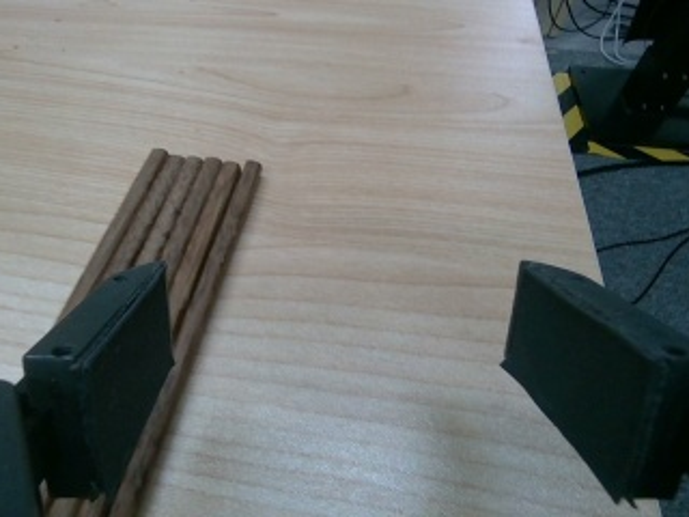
Prompt: Give me the range from the camera to pixel <586, 117>. No need to be exact.
Response: approx. 116 cm

Prompt: Give me the range from the camera to pixel <95, 412>. No need to be exact.
Response: approx. 6 cm

Prompt: Give me the range from the camera to pixel <102, 326>. No need to be exact.
Response: approx. 7 cm

Prompt: Give me the range from the camera to pixel <459, 115>. No need to be exact.
Response: approx. 20 cm

Prompt: Give me the range from the camera to pixel <7, 289>. No need to be exact.
Response: approx. 14 cm

Prompt: Give me the range from the camera to pixel <442, 315>. No need to be exact.
Response: approx. 14 cm

Prompt: What distance is pixel <110, 345> from the camera at? No need to be exact.
Response: approx. 7 cm

